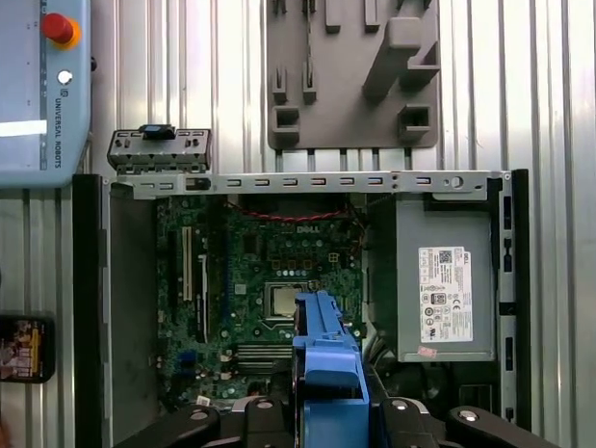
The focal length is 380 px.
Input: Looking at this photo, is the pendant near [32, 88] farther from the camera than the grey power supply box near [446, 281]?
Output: Yep
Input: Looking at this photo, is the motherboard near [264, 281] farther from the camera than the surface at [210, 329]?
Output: Yep
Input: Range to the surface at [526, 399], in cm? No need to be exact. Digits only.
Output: 29
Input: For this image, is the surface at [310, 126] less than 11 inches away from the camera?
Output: Nope
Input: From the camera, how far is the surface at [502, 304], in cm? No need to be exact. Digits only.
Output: 30
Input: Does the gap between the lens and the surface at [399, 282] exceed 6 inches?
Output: Yep
